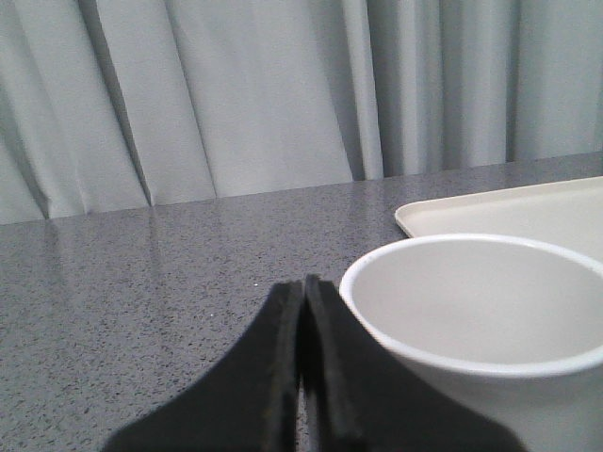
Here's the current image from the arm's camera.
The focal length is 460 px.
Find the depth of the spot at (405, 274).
19.8 cm
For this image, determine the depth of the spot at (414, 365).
12.9 cm
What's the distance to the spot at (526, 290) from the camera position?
18.6 cm
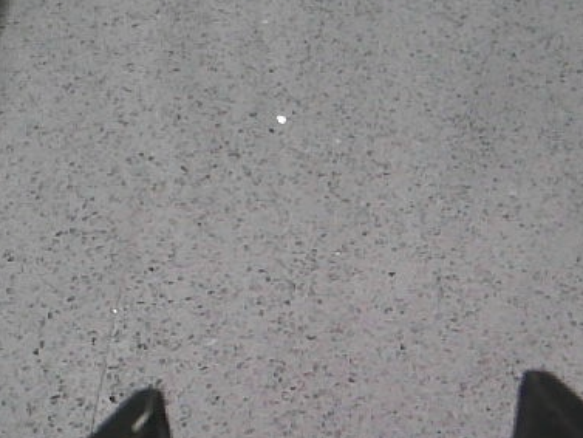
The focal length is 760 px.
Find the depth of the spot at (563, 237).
36.2 cm
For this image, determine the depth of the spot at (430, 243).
35.6 cm
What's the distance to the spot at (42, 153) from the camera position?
37.4 cm
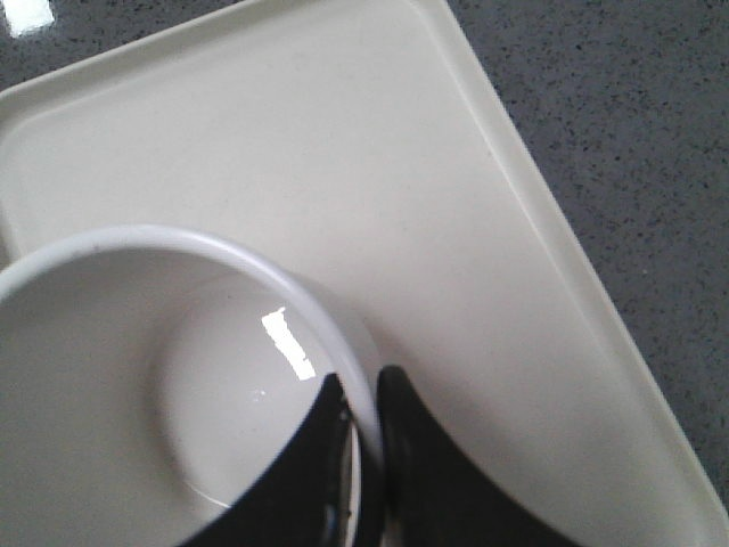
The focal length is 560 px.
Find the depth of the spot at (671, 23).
26.6 cm
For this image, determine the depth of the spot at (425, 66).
25.3 cm
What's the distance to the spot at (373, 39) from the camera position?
25.5 cm
